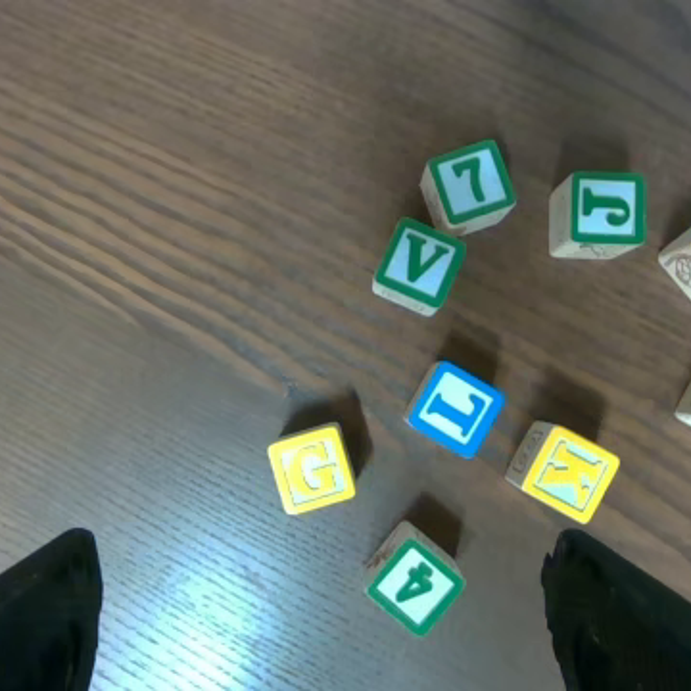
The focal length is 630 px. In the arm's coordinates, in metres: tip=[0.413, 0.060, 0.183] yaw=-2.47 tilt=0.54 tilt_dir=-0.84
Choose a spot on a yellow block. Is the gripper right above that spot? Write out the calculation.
Yellow block: pixel (309, 463)
Spot straight below the gripper: (328, 461)
Gap right in the image ≈ -0.008 m
Gap up in the image ≈ 0.000 m
Image right, in the arm's axes = (cos(yaw), sin(yaw)) = (cos(-2.47), sin(-2.47)) = (-0.783, -0.622)
Image up, in the arm's axes = (-sin(yaw), cos(yaw)) = (0.622, -0.783)
Move = gap right × image right + gap up × image up = -0.008 × (-0.783, -0.622) + 0.000 × (0.622, -0.783) = (0.006, 0.005) m
New position = tip + move = (0.413, 0.060) + (0.006, 0.005) = (0.419, 0.065) m
Distance to move = √(0.006² + 0.005²) = 0.008 m
Lined up (within 0.02 m)? 0.008 < 0.02, so yes
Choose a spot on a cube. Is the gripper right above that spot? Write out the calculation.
Cube: pixel (463, 183)
Spot straight below the gripper: (328, 461)
Gap right in the image ≈ 0.054 m
Gap up in the image ≈ 0.115 m
Image right, in the arm's axes = (cos(yaw), sin(yaw)) = (cos(-2.47), sin(-2.47)) = (-0.783, -0.622)
Image up, in the arm's axes = (-sin(yaw), cos(yaw)) = (0.622, -0.783)
Move = gap right × image right + gap up × image up = 0.054 × (-0.783, -0.622) + 0.115 × (0.622, -0.783) = (0.029, -0.124) m
New position = tip + move = (0.413, 0.060) + (0.029, -0.124) = (0.442, -0.064) m
Distance to move = √(0.029² + (-0.124)²) = 0.127 m
Lined up (within 0.02 m)? 0.127 ≥ 0.02, so no
